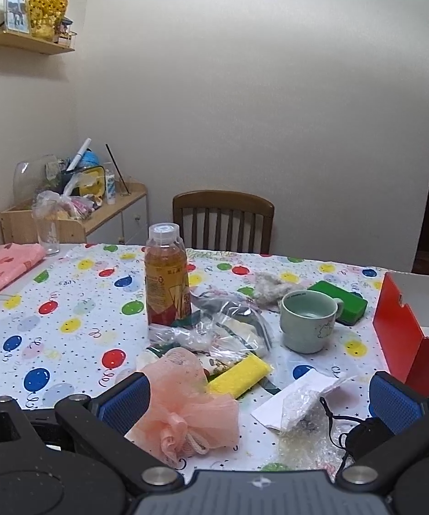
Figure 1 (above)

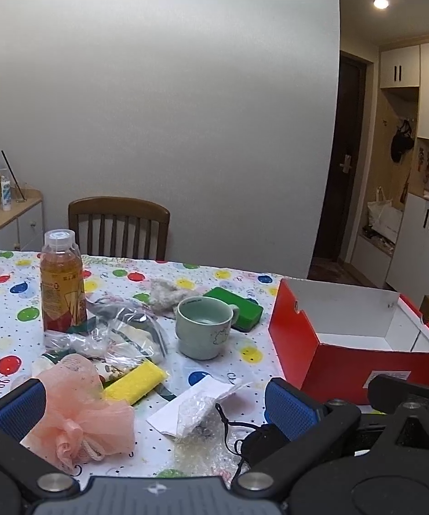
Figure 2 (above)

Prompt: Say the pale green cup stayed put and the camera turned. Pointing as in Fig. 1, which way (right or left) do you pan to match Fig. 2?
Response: right

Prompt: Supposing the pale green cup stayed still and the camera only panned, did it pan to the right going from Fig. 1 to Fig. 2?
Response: yes

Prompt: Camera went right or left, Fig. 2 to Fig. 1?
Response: left

